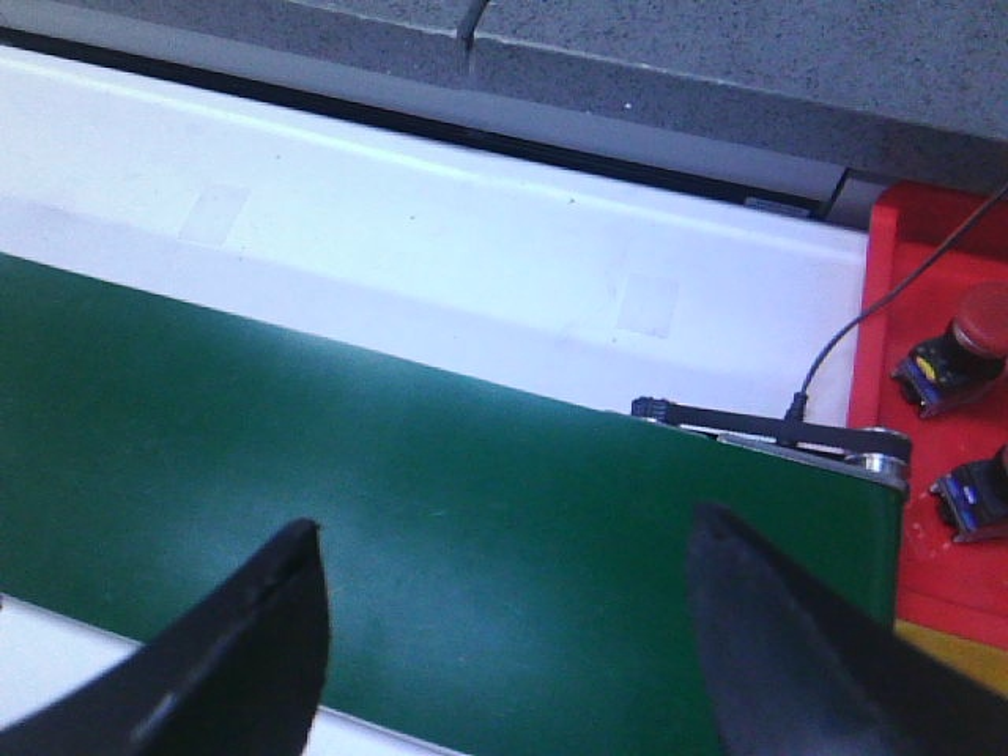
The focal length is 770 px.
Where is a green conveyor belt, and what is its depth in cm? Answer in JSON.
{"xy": [506, 526], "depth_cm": 31.8}
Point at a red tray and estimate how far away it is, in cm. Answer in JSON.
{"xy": [953, 586], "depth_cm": 36.1}
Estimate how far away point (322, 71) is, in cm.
50.9
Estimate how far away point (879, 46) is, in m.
0.41
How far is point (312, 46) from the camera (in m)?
0.47
